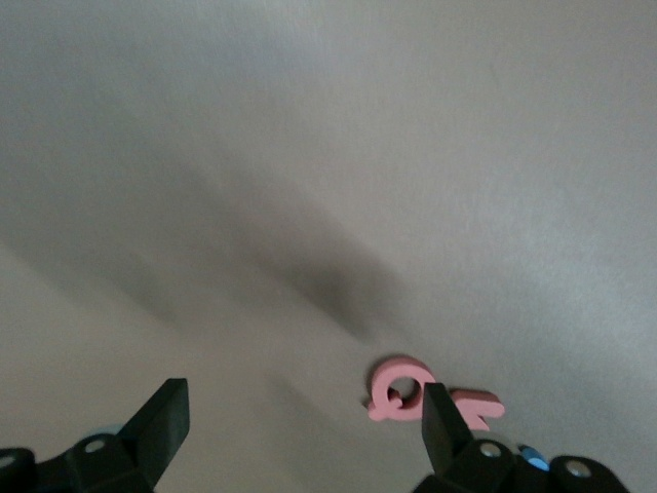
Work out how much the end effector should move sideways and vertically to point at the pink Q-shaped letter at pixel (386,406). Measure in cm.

3.8 cm right / 2.0 cm down.

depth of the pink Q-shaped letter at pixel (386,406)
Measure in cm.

20.2 cm.

